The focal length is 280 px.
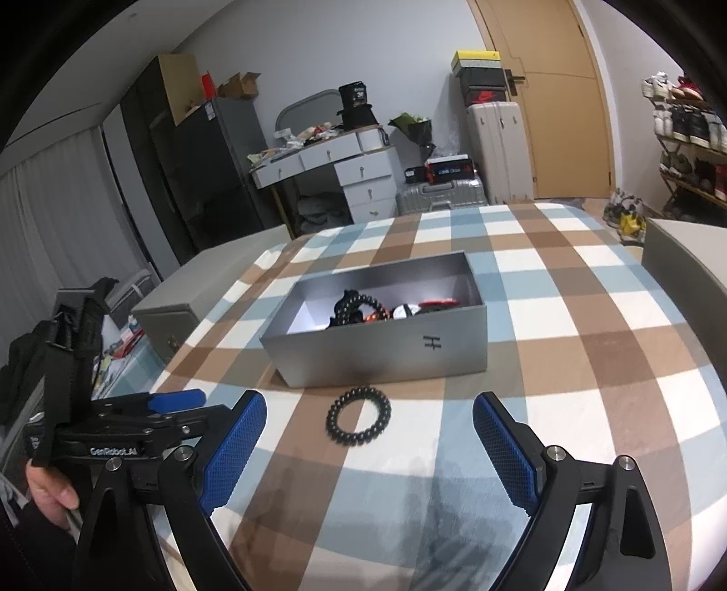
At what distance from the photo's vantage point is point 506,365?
20.7 centimetres

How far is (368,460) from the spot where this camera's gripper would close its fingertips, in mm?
78

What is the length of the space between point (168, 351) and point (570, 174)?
252.0 cm

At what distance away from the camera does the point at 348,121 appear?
1.401m

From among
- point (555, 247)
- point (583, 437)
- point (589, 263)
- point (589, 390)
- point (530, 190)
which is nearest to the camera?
point (583, 437)

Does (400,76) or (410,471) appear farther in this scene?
(400,76)

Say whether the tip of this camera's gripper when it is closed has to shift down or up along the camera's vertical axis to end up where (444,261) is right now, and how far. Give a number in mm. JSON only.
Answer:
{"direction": "up", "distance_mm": 88}

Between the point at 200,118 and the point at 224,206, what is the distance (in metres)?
0.759

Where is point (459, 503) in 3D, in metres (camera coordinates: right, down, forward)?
(0.052, 0.110, 0.133)

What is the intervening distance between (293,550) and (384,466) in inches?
3.39

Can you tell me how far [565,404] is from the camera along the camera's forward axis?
0.158 metres

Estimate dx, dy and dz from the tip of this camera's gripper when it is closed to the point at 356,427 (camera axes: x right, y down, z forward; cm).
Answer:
(-1.2, 4.8, 7.2)

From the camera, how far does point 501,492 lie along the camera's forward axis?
0.129 m

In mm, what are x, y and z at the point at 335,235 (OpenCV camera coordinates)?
(-83, -186, 624)

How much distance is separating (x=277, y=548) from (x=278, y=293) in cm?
37.9

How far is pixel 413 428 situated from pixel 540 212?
0.482 m

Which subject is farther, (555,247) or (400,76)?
(400,76)

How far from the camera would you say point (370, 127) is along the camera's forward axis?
4.543 feet

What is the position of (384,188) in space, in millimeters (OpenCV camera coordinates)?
(78, -770, 1570)

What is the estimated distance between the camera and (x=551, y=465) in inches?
2.40

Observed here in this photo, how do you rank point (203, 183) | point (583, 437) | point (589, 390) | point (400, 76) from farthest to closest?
point (203, 183) → point (400, 76) → point (589, 390) → point (583, 437)

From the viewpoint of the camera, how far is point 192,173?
169.6 cm

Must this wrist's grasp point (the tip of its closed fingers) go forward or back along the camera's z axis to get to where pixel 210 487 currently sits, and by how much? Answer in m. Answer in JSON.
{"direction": "back", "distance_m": 0.071}

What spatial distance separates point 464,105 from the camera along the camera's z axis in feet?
4.726

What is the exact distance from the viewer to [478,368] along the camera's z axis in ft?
0.680
